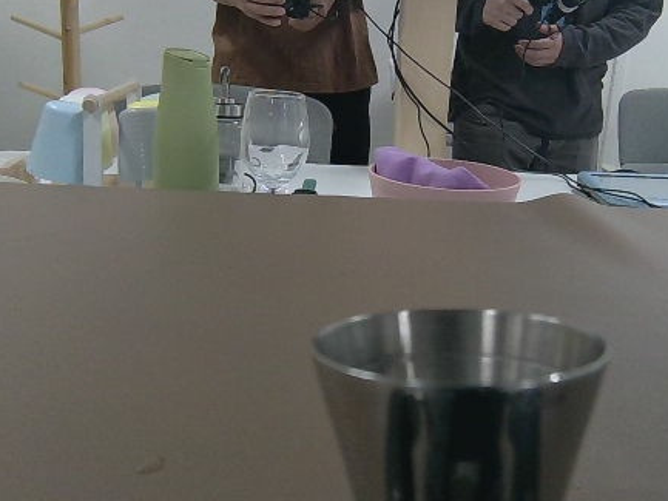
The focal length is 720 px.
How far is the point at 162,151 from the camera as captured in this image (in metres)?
0.77

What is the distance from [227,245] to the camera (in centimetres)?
56.5

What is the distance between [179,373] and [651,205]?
0.94 metres

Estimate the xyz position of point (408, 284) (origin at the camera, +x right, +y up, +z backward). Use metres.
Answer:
(0.052, -0.024, -0.500)

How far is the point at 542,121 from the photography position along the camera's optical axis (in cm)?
163.1

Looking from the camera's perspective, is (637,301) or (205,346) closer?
(205,346)

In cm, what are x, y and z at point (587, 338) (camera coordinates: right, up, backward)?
(7.5, -2.6, -21.0)

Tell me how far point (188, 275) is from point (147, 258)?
0.05 metres

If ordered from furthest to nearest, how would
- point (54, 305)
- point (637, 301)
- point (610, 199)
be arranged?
point (610, 199), point (637, 301), point (54, 305)

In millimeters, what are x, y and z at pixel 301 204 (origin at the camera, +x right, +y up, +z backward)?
(-31, 45, -693)

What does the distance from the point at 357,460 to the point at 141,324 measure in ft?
0.89

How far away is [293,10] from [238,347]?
1263mm

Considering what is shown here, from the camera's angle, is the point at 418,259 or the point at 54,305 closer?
the point at 54,305

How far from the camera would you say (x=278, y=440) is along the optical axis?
31.5 cm

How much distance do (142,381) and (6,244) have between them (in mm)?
246

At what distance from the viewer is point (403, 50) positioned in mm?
1271

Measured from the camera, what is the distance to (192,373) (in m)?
0.37

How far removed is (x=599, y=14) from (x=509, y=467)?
5.423 feet

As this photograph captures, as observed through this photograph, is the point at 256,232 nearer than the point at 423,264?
No

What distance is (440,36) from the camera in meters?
1.26

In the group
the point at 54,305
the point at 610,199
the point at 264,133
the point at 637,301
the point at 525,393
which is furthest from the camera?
the point at 610,199

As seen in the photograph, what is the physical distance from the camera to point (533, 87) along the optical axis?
1603 millimetres

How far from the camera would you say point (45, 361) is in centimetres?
37.5
